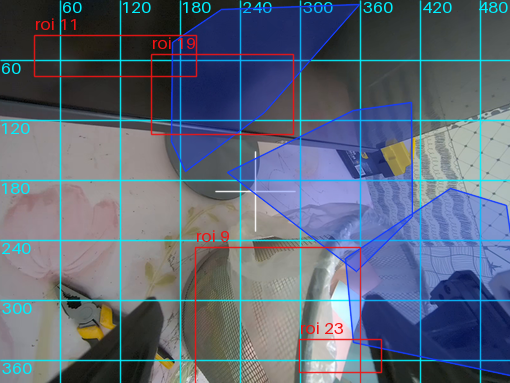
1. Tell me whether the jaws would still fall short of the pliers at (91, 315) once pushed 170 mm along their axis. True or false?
False
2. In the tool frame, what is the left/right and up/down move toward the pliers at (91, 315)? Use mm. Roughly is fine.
202 to the left, 151 down
